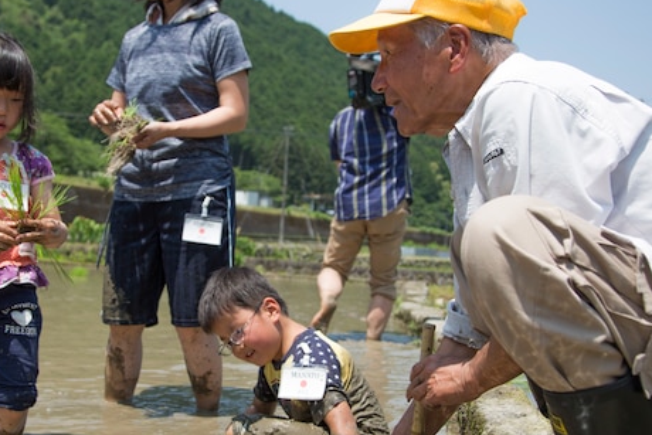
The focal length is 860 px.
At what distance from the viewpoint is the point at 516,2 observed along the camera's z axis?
2.28 m

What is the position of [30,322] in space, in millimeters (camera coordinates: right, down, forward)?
(-1117, 396, 3233)

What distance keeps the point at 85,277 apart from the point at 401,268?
12.3 metres

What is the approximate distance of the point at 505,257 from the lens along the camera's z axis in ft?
6.10

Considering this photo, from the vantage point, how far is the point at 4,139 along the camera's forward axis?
139 inches

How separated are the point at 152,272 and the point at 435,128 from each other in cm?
226

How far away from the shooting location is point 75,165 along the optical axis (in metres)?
60.5

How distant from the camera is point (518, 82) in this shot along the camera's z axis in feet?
6.51

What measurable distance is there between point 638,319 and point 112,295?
2862mm

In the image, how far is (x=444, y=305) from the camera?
9556mm

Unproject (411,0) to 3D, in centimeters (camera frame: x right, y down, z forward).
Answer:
(22, -55, 221)

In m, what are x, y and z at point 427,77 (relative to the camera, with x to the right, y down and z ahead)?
(0.26, -0.36, 2.24)

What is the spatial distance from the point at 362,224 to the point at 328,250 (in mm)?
372

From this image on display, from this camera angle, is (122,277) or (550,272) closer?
(550,272)

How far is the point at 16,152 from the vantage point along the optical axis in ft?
11.5

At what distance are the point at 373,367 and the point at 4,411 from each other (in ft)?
9.38

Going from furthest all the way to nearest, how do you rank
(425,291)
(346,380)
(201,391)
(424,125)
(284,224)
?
1. (284,224)
2. (425,291)
3. (201,391)
4. (346,380)
5. (424,125)

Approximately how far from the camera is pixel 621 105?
1997 millimetres

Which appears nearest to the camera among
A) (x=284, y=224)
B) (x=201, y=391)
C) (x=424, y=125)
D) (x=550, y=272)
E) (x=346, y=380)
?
(x=550, y=272)

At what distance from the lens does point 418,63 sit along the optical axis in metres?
2.24

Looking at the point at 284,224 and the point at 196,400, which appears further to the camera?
the point at 284,224

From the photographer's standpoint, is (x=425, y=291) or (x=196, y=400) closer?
(x=196, y=400)

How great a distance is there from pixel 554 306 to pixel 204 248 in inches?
95.8
